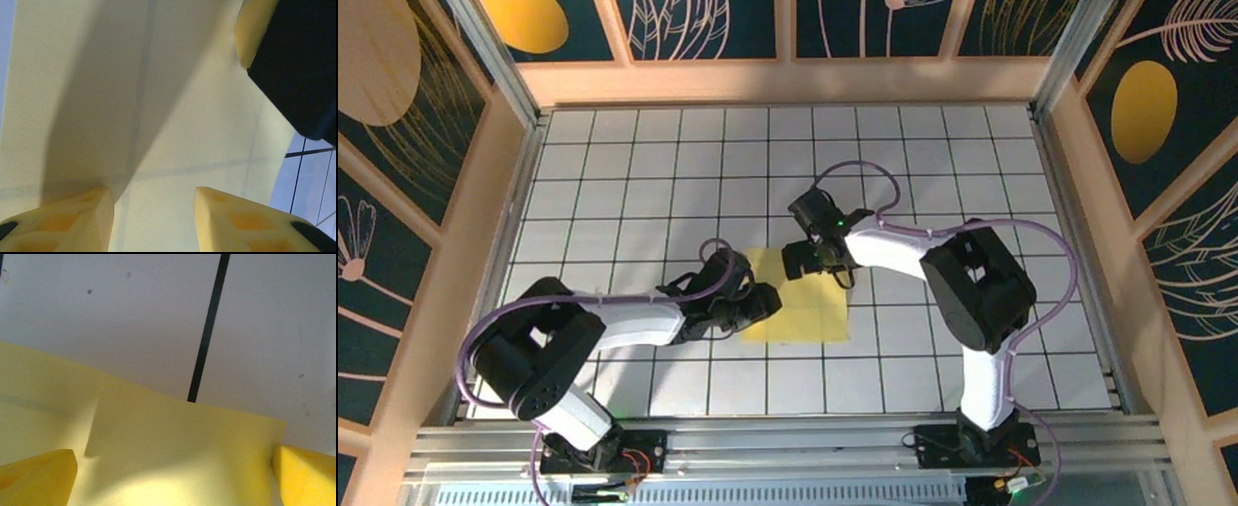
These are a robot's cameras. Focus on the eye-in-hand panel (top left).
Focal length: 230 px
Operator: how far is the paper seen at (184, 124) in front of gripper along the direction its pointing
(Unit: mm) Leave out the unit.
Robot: 31
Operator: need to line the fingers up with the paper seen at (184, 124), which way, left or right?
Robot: right
